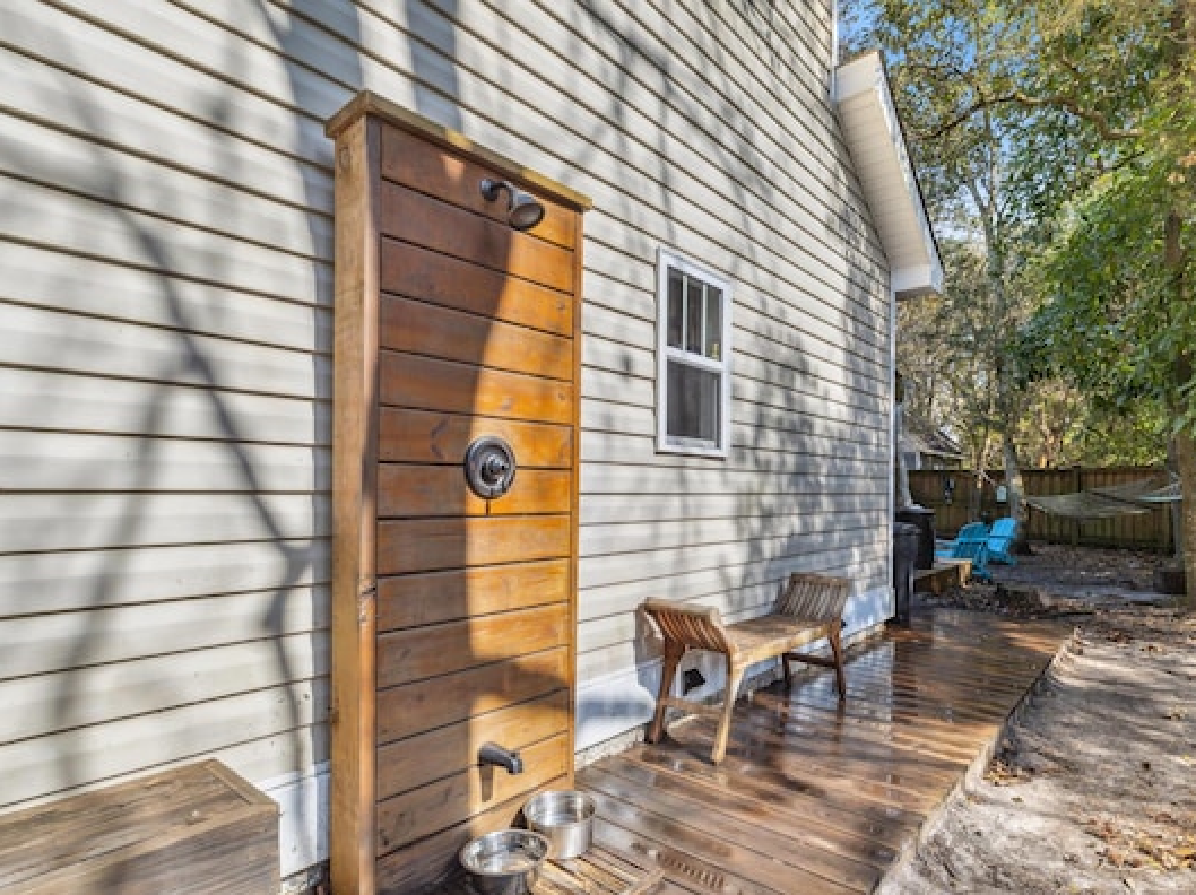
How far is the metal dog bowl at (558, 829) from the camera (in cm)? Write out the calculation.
Endpoints: (521, 812), (595, 812)
True span: about 27.0 cm
Span in the image = 595 - 521 = 74 px
Focal length: about 680 px
Depth = focal length * true span / span in the image = 680 * 27.0 / 74 = 248.1 cm
